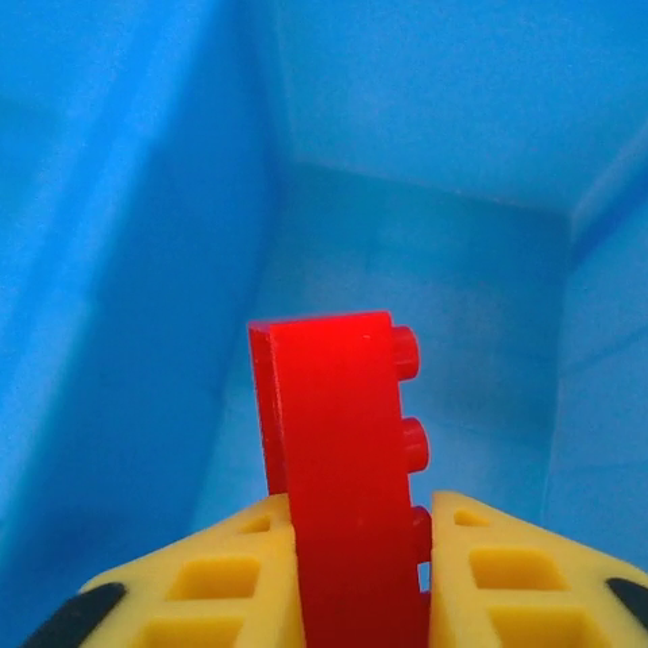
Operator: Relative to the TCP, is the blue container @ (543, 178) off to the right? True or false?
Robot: True.
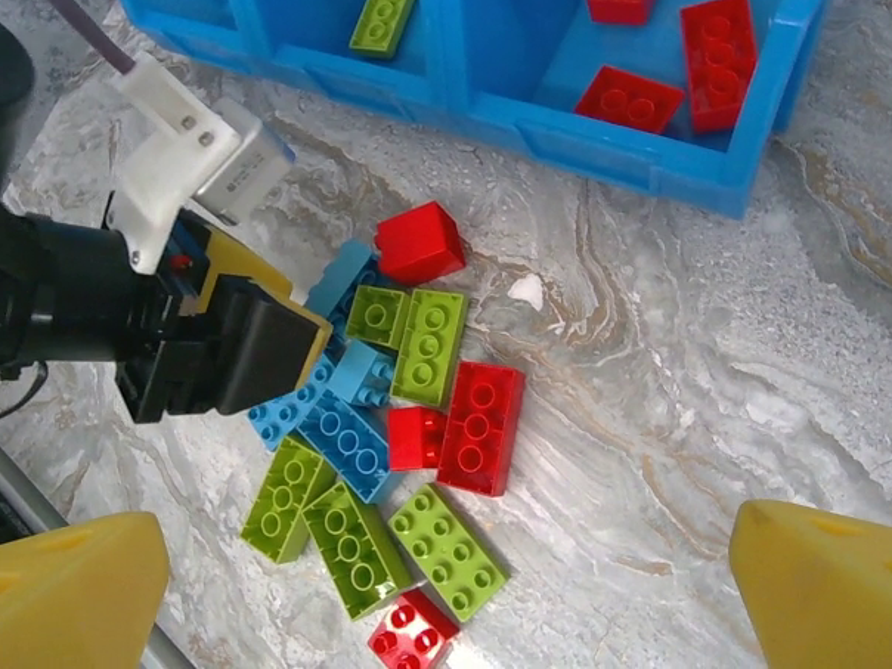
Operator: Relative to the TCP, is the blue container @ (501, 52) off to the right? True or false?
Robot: True.
